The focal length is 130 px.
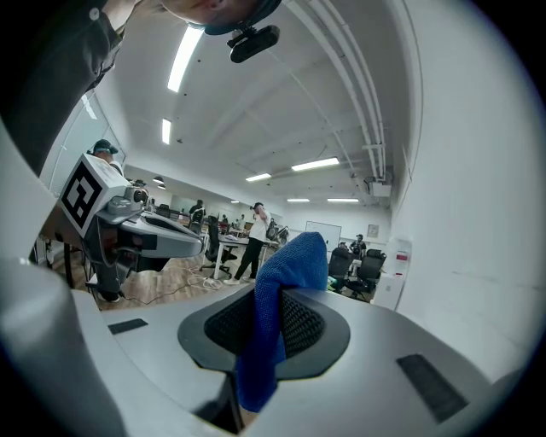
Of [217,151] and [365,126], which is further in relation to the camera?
[217,151]

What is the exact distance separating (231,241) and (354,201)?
437.5 centimetres

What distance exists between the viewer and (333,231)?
403.0cm

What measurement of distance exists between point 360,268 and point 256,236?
7.328ft

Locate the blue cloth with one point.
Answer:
[268,300]

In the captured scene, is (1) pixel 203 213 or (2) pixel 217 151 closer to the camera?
(1) pixel 203 213

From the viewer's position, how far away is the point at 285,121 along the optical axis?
8.691 feet

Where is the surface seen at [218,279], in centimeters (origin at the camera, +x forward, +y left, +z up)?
(216.9, 99.1, -116.1)

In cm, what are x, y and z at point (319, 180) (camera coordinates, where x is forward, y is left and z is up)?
(470.3, -182.8, 141.8)

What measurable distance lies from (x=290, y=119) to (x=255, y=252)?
305.0cm

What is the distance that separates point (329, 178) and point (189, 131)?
5052 millimetres

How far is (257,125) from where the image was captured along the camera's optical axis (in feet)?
9.573

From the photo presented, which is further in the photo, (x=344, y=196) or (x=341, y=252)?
(x=344, y=196)

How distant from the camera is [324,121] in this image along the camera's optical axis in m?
2.323

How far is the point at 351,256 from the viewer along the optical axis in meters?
1.975

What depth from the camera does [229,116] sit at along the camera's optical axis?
273.7 cm

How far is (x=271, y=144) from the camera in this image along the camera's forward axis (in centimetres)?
355.7

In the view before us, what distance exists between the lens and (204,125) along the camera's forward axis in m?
3.085
